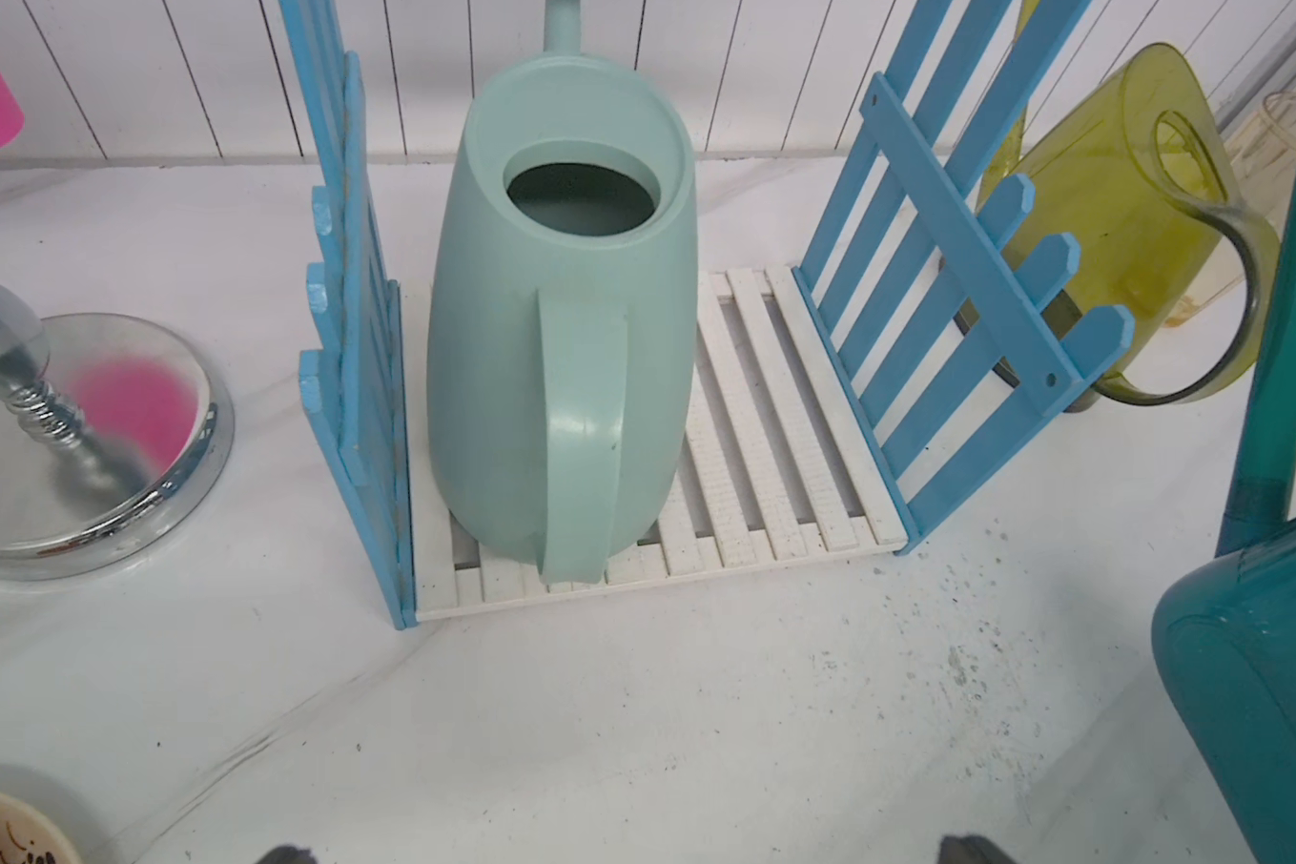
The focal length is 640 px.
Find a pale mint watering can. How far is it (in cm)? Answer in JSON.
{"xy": [565, 268], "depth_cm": 20.2}
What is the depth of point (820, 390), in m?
0.422
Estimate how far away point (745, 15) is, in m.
0.482
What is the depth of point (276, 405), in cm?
36.7
